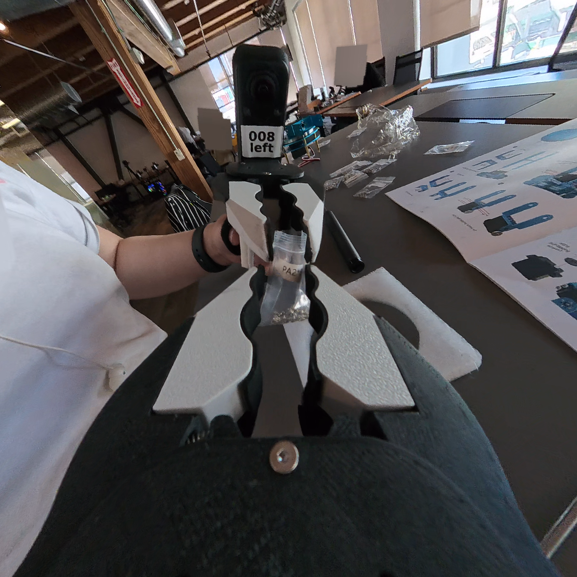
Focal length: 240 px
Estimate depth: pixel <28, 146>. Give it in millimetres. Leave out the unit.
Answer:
4054
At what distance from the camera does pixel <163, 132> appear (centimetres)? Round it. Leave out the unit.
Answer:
314
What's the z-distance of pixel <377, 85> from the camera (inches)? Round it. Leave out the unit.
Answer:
141
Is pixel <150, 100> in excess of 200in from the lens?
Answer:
No
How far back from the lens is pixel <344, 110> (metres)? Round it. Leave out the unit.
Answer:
2.97
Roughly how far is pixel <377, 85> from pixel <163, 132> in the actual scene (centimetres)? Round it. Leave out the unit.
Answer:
313
